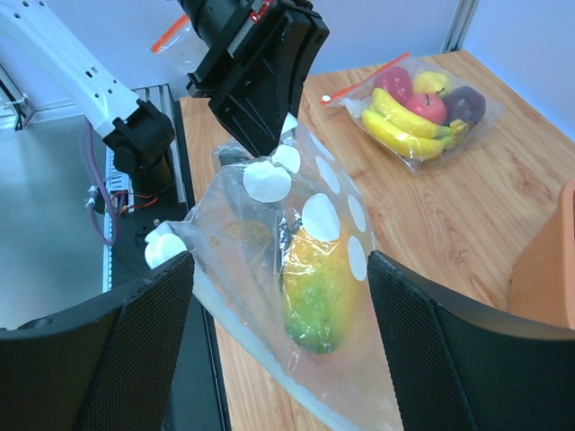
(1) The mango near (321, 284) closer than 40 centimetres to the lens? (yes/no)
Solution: yes
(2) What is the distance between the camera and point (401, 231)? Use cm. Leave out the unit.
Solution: 53.1
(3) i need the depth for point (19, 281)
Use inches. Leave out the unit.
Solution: 19.1
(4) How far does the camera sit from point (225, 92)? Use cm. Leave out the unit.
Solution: 26.3
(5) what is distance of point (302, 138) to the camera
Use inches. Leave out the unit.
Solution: 9.8
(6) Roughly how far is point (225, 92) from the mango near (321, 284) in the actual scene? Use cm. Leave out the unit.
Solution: 16.0
